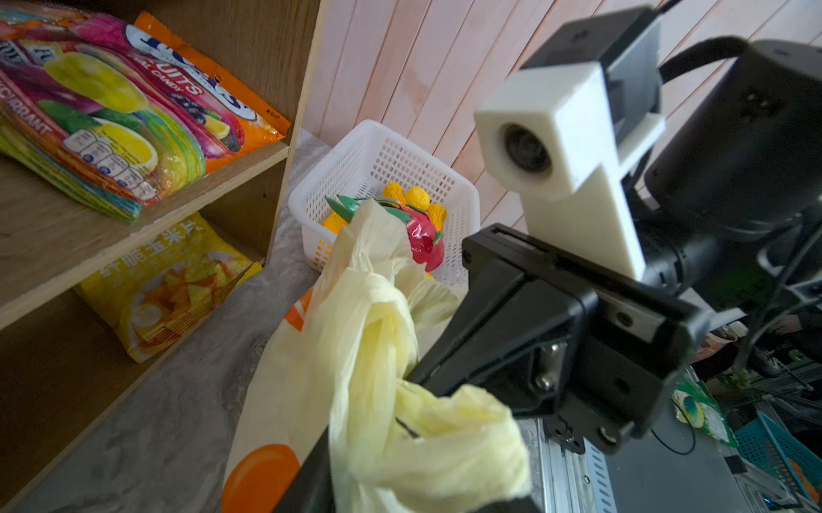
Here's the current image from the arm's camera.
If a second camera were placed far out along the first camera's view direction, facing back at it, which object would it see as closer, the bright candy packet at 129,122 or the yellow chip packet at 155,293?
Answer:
the yellow chip packet
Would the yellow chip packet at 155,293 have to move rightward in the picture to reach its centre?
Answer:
yes
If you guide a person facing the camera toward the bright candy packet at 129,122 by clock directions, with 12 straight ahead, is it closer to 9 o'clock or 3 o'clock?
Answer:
3 o'clock
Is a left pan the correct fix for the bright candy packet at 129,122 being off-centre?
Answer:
yes
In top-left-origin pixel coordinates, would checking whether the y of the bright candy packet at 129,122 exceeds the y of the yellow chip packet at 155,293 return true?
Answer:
no
